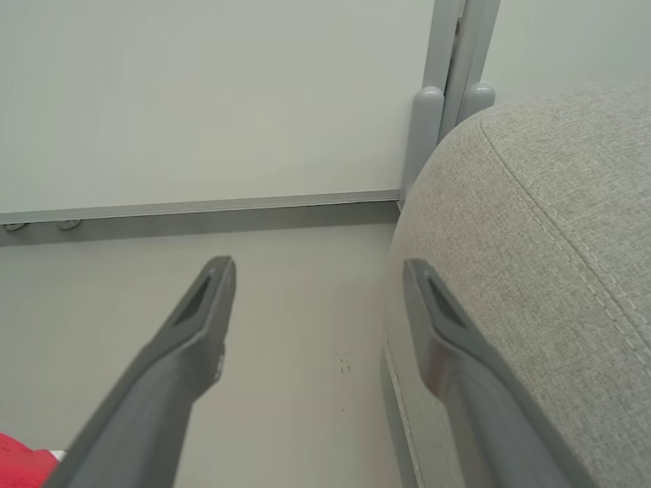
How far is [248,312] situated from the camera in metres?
0.573

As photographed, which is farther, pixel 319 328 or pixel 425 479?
pixel 319 328

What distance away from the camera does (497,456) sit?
64mm

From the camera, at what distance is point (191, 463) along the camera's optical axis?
0.431 meters

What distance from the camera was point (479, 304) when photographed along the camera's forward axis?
0.225m

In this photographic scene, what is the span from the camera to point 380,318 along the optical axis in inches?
22.36

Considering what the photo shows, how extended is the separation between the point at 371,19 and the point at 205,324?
0.499 metres

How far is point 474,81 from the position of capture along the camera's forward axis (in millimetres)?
554

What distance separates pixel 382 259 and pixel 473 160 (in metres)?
0.381

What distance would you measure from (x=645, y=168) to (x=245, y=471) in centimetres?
41.9

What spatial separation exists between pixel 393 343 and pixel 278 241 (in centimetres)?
34.4

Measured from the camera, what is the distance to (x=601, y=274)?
18.0 cm

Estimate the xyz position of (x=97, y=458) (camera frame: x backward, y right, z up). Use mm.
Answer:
(-60, -33, -31)

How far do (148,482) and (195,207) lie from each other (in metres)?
0.608

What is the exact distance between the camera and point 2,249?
0.659 m

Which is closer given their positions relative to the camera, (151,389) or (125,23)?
(151,389)

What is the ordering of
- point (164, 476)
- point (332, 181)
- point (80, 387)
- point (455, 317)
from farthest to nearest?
point (332, 181)
point (80, 387)
point (455, 317)
point (164, 476)

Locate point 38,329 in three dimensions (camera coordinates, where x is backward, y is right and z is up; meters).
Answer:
(-0.547, -0.389, -0.117)

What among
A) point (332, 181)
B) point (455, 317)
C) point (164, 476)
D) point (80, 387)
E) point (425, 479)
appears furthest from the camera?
point (332, 181)

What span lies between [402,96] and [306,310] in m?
0.313

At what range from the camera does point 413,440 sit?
32.2 cm

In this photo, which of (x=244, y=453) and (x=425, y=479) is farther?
(x=244, y=453)

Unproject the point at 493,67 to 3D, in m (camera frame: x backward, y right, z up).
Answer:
(-0.547, 0.217, 0.228)
